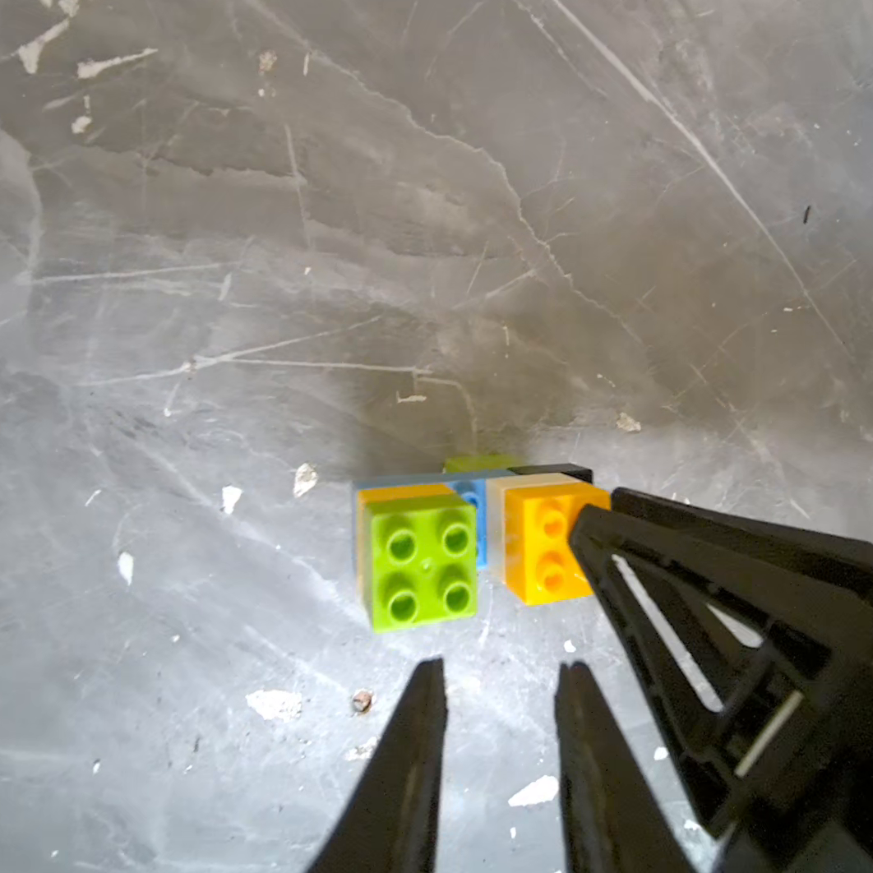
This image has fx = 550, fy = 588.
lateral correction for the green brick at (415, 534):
left
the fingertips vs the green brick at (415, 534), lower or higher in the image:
lower
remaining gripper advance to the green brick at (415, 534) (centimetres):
5.5
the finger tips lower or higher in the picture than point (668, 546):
lower
